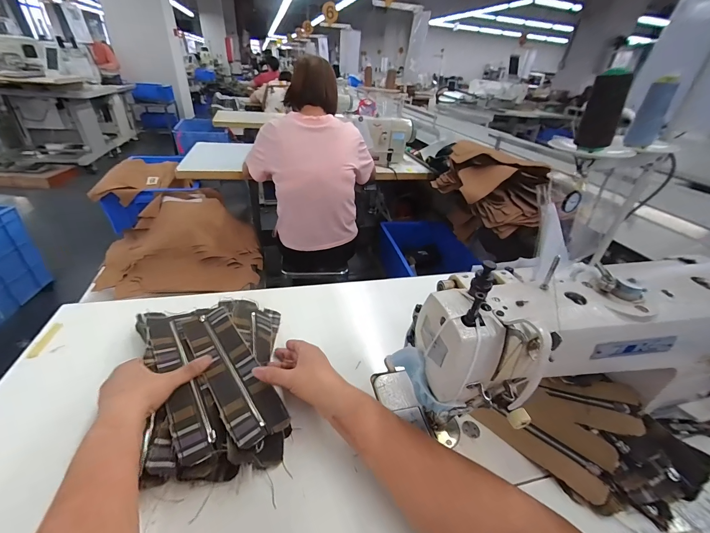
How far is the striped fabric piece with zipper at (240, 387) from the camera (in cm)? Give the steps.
Edges: (198, 315), (264, 438)
Physical size ≈ 20.0 cm
Apparent size = √((264 − 198)² + (438 − 315)²) = 140 px
Focal length ≈ 300 px
Depth = focal length × physical size / apparent size = 300 × 20.0 / 140 = 42.9 cm
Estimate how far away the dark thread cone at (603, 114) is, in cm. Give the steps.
Edges: (619, 67), (589, 151)
Physical size ≈ 13.7 cm
Apparent size = √((619 − 589)² + (151 − 67)²) = 89 px
Depth = focal length × physical size / apparent size = 300 × 13.7 / 89 = 46.2 cm
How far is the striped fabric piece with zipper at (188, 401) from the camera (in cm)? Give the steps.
Edges: (164, 314), (192, 466)
Physical size ≈ 21.1 cm
Apparent size = √((192 − 164)² + (466 − 314)²) = 155 px
Depth = focal length × physical size / apparent size = 300 × 21.1 / 155 = 40.8 cm
